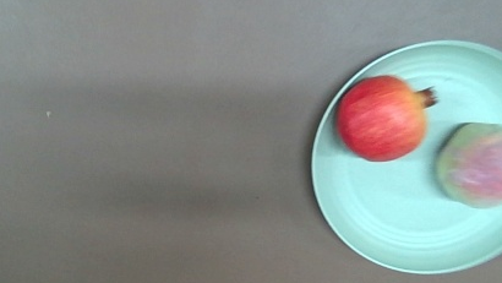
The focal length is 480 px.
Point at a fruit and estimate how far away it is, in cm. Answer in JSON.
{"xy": [382, 120], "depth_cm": 41.5}
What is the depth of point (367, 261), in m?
0.510
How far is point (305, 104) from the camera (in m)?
0.474
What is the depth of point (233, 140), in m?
0.493
